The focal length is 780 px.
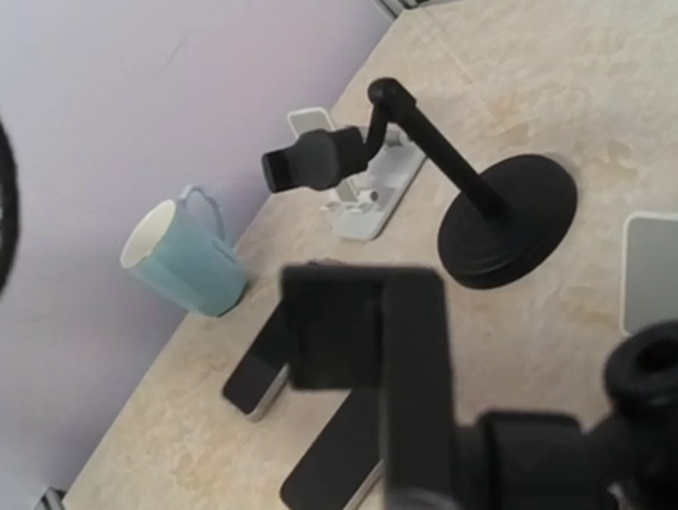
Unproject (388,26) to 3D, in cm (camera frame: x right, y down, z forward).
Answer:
(6.5, -30.0, 99.9)

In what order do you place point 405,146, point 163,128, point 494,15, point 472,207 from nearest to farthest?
1. point 472,207
2. point 405,146
3. point 494,15
4. point 163,128

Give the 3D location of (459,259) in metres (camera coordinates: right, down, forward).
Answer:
(0.087, 0.003, 0.554)

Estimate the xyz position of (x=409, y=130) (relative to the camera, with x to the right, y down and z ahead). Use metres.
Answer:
(0.046, -0.081, 0.501)

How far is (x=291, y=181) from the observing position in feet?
1.573

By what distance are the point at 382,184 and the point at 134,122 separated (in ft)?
1.020

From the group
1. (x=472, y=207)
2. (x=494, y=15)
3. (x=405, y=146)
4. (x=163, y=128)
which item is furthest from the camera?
(x=163, y=128)

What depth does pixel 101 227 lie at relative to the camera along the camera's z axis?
838mm

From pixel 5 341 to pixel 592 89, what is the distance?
25.21 inches

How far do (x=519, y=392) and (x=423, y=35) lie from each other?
515 millimetres

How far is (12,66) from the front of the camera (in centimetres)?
76.2

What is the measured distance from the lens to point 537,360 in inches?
18.42

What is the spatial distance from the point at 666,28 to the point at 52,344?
0.687 m

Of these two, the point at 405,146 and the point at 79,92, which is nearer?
the point at 405,146

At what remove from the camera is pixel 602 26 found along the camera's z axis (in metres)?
0.627

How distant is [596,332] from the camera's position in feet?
1.469

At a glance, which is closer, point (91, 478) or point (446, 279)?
point (446, 279)

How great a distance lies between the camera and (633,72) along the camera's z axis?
0.564 meters

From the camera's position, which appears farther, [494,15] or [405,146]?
[494,15]

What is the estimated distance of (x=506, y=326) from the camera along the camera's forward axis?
0.502 meters

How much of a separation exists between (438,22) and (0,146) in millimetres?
495

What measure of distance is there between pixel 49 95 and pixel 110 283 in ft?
0.714

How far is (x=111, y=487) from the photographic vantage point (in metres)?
0.744
